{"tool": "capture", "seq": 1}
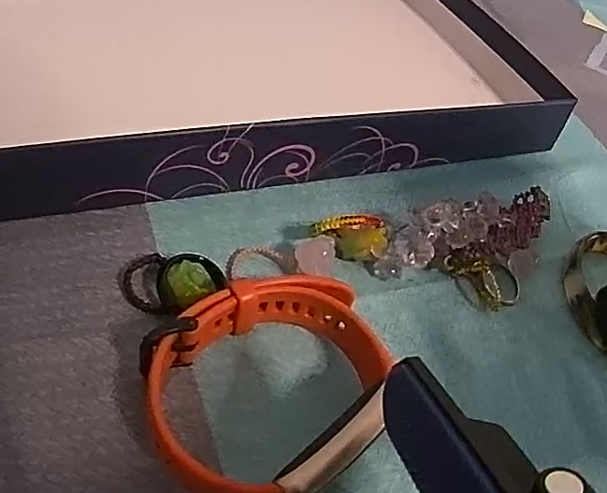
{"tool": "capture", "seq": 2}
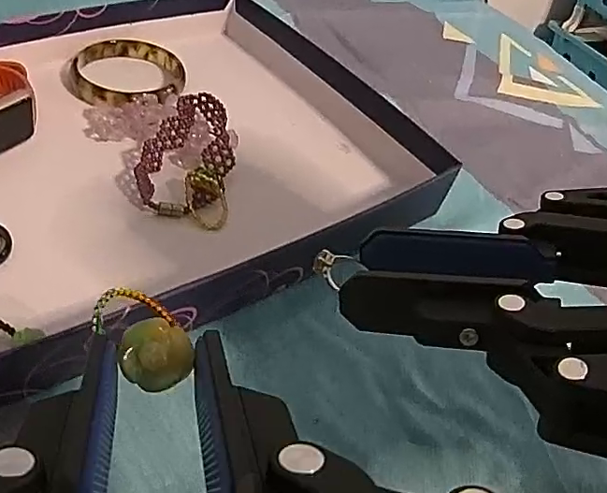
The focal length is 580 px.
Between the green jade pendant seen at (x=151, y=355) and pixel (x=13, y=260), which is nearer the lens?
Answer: The green jade pendant seen at (x=151, y=355)
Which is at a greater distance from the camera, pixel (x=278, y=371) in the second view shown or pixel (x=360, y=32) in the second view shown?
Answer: Pixel (x=360, y=32) in the second view shown
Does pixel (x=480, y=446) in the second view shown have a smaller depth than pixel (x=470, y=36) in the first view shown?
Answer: Yes
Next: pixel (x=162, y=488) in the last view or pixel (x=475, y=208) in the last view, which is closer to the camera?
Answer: Pixel (x=162, y=488) in the last view
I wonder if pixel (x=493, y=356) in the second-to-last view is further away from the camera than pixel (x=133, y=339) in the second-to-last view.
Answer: Yes
